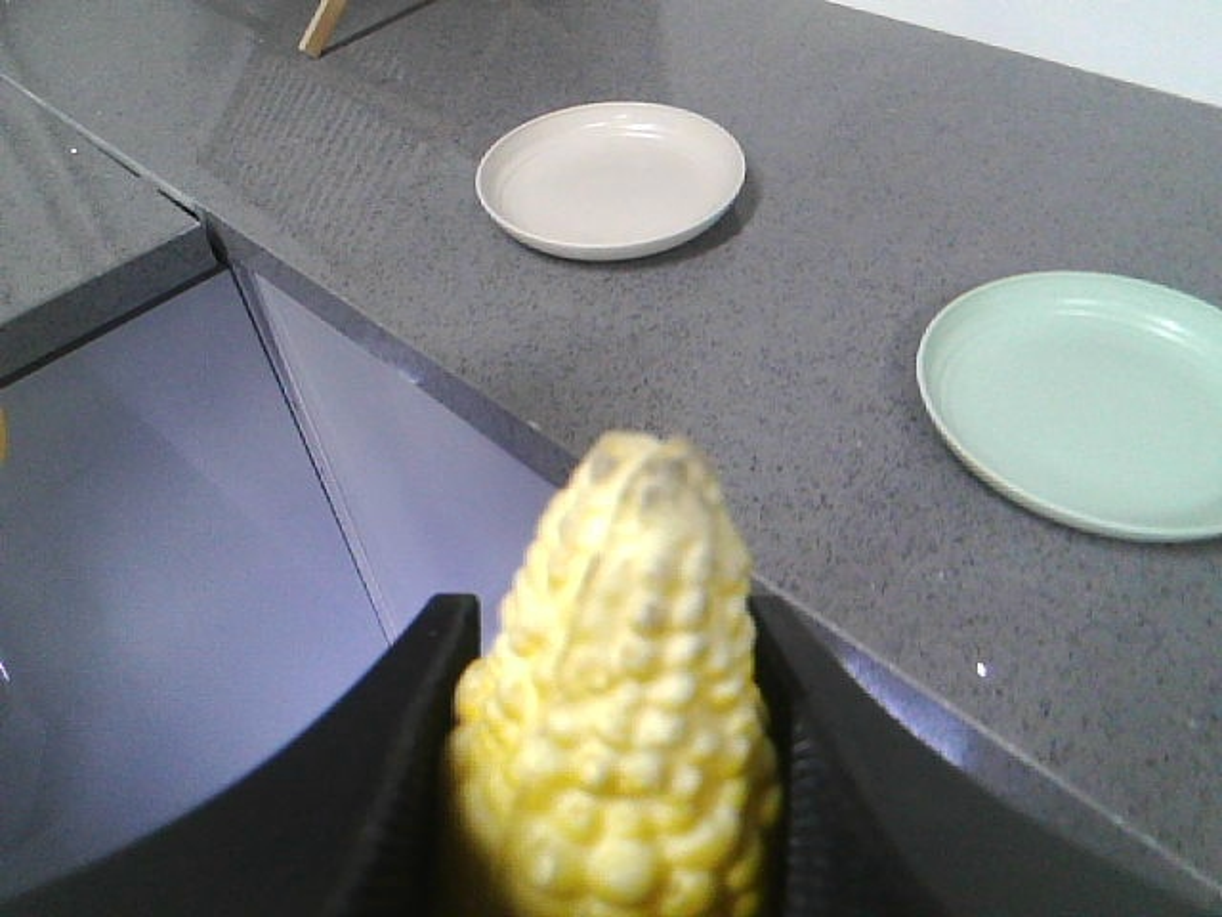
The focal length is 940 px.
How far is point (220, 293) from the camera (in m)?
0.777
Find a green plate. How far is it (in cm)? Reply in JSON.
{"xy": [1089, 404], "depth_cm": 52.0}
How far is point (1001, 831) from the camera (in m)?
0.070
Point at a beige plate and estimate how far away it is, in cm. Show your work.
Pixel: (611, 180)
Endpoints: (474, 182), (745, 182)
Span in pixels = 745 - 474 = 271 px
Physical span ≈ 19.6 cm
Distance from the camera = focal length × physical span / span in pixels = 940 × 19.6 / 271 = 68.0 cm
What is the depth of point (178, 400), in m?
0.794
